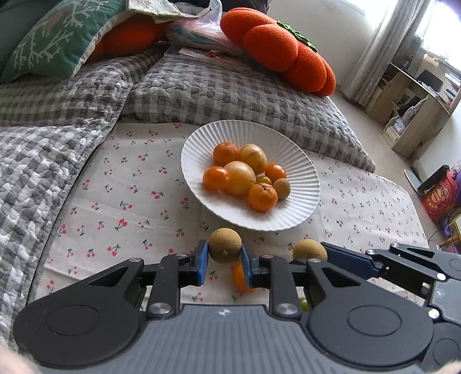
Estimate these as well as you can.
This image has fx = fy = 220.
What's the orange fruit at pixel (263, 198)'s width?
Answer:
0.038 m
